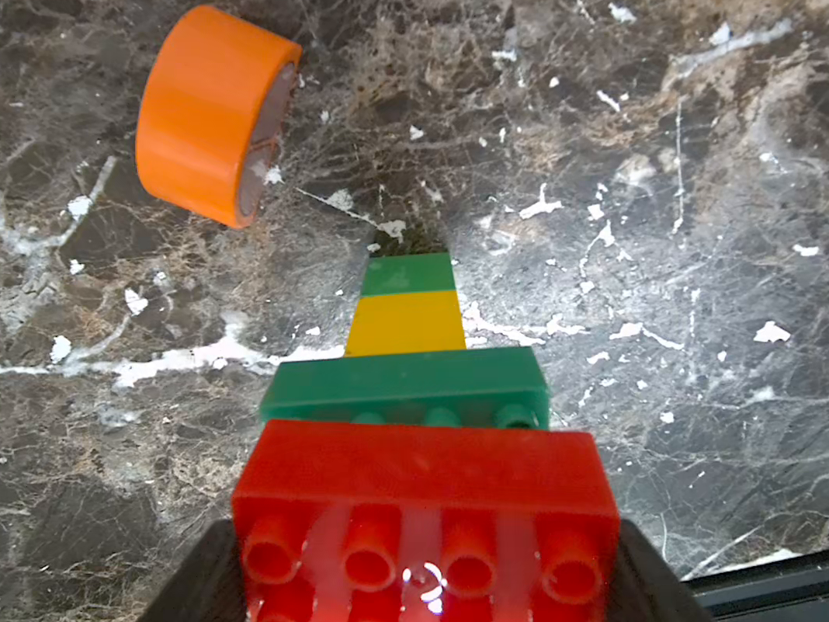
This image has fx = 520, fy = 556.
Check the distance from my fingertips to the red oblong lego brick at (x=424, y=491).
17 millimetres
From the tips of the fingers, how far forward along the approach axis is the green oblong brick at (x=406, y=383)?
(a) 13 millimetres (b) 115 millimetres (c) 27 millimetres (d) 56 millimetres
c
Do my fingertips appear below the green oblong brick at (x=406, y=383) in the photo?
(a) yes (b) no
a
